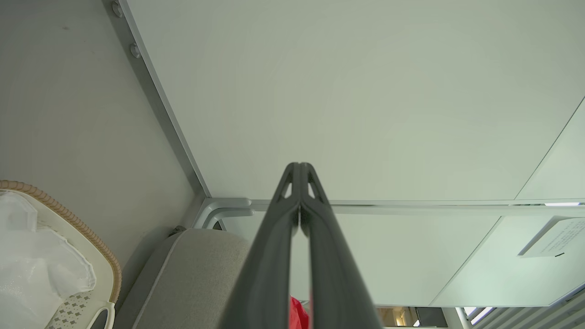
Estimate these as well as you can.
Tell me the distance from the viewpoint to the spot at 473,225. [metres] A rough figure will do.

Seen from the camera, the spot at 473,225 lies at a depth of 0.85 m.

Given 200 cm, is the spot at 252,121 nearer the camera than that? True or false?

true

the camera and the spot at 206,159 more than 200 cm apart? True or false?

false

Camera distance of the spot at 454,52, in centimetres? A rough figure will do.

From the lens, the spot at 454,52 is about 52 cm away.

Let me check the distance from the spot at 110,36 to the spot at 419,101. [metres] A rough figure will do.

The straight-line distance between the spot at 110,36 and the spot at 419,101 is 0.87 m.

